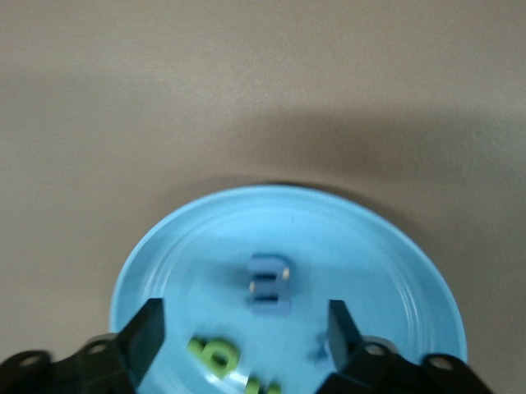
Give the fingertip-relative position of the blue plate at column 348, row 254, gripper frame. I need it in millimeters.
Answer: Right: 57 mm; up: 30 mm; forward: 20 mm.
